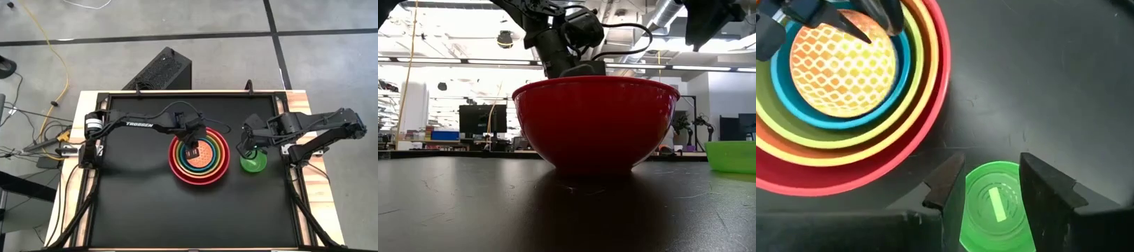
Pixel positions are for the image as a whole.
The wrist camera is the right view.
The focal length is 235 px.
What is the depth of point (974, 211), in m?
0.314
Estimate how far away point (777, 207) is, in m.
0.321
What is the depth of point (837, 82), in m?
0.256
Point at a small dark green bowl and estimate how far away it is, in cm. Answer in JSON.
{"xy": [995, 208], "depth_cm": 31.5}
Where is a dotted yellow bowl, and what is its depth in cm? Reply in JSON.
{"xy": [842, 61], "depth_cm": 25.4}
